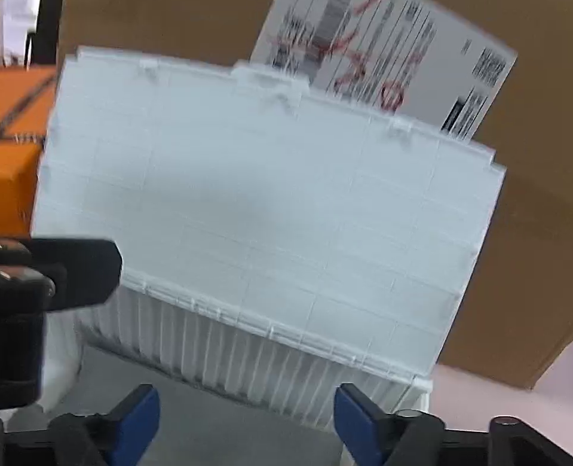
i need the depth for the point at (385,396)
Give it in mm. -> 197
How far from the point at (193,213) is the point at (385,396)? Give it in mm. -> 125
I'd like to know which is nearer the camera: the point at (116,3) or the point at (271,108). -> point at (271,108)
